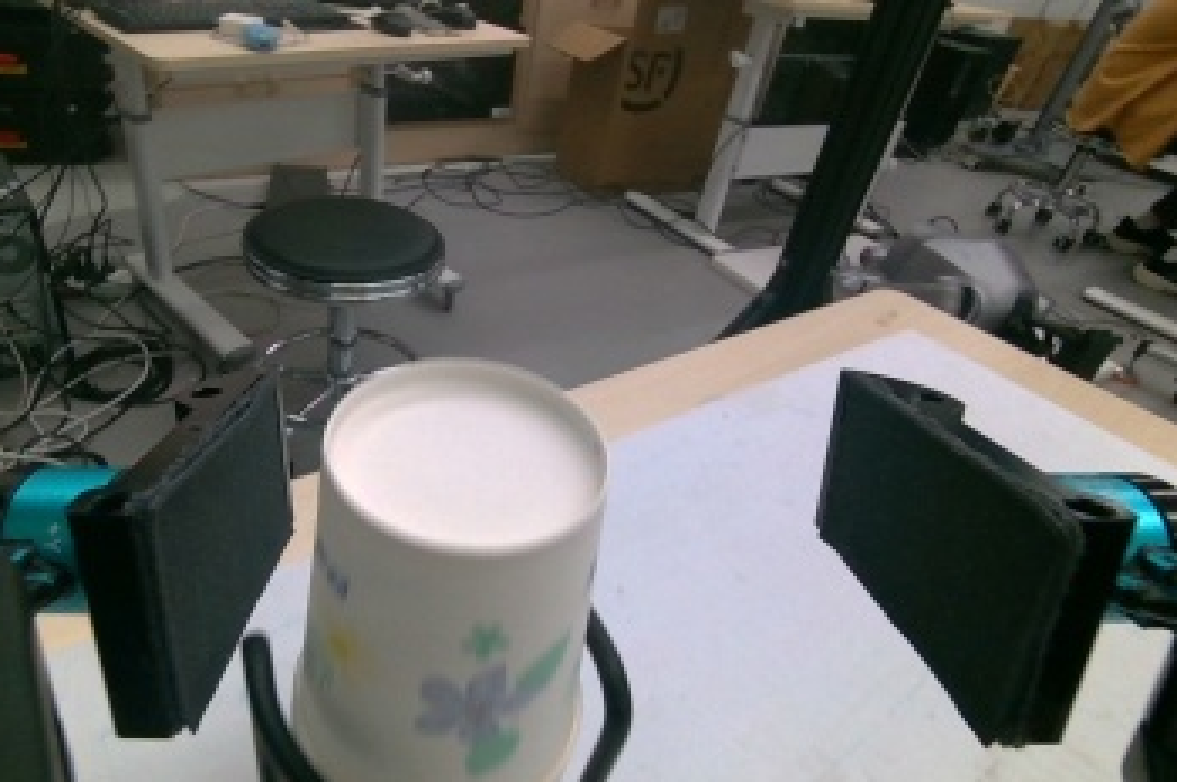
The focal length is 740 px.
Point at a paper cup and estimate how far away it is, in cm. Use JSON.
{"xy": [467, 453], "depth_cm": 13.4}
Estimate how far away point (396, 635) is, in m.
0.127
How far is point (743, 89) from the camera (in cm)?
209.4
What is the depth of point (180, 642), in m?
0.071
